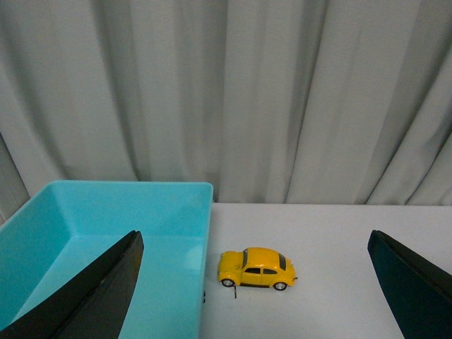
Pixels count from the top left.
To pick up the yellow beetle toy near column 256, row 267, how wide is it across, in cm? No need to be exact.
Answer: I'd say 5 centimetres.
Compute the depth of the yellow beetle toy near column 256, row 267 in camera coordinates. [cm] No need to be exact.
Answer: The depth is 36 centimetres.
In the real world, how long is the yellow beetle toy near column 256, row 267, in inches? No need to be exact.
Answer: About 4 inches.
